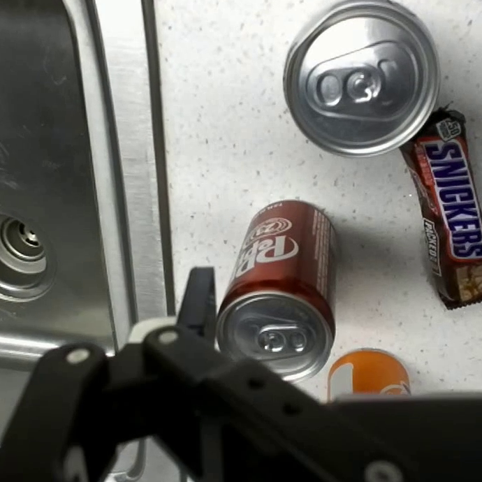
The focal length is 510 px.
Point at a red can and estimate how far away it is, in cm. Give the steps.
Location: (275, 327)
Opposite edges: (234, 270), (333, 303)
Apparent size = sqrt((333 - 234)^2 + (303 - 270)^2) = 104 px
True size: about 5.1 cm
Depth = focal length * true size / apparent size = 510 * 5.1 / 104 = 25.0 cm
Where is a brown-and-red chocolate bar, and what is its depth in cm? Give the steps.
Location: (436, 151)
Opposite edges: (422, 213), (478, 202)
Apparent size = sqrt((478 - 422)^2 + (213 - 202)^2) = 57 px
True size: about 3.1 cm
Depth = focal length * true size / apparent size = 510 * 3.1 / 57 = 27.7 cm
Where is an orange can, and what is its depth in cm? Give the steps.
Location: (368, 371)
Opposite edges: (329, 376), (406, 370)
Apparent size = sqrt((406 - 329)^2 + (376 - 370)^2) = 77 px
True size: about 5.3 cm
Depth = focal length * true size / apparent size = 510 * 5.3 / 77 = 35.1 cm
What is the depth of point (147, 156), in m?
0.32
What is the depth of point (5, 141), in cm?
47.7
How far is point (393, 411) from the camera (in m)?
0.09
